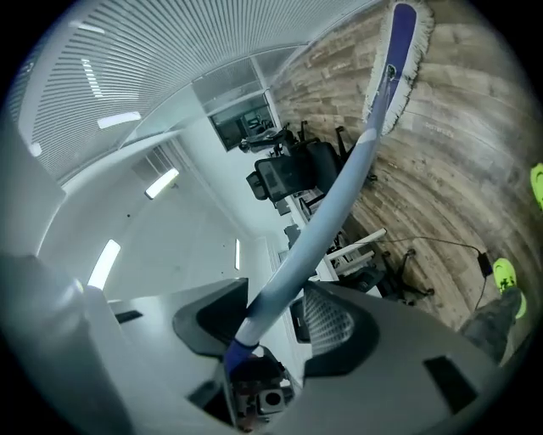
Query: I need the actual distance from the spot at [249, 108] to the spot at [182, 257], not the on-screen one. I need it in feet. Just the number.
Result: 15.5
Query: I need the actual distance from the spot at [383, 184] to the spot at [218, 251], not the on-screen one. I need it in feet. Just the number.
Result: 15.6
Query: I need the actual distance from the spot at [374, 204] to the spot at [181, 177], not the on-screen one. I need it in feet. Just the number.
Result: 16.0
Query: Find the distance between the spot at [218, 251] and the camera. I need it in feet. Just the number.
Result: 14.3
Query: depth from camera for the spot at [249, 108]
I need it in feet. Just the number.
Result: 10.5
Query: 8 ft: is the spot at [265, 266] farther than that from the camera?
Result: yes
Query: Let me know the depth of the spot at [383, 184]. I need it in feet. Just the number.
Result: 3.1
